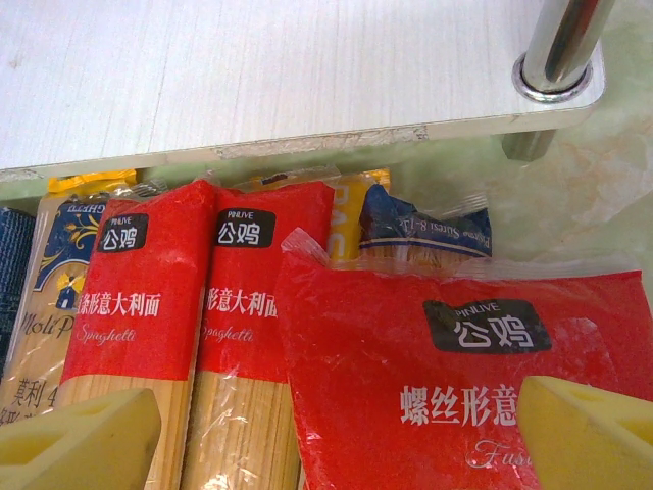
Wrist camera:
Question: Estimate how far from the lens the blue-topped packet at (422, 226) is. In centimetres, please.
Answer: I'd estimate 20.1 centimetres.

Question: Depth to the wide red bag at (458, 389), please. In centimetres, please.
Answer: It's roughly 14.2 centimetres from the lens.

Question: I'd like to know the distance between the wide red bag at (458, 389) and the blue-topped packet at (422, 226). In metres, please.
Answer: ~0.085 metres

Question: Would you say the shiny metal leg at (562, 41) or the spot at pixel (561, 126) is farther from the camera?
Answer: It's the spot at pixel (561, 126).

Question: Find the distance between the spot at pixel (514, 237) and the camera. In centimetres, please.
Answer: Maybe 22.3 centimetres.

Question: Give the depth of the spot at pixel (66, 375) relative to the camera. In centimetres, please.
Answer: I'd say 20.8 centimetres.

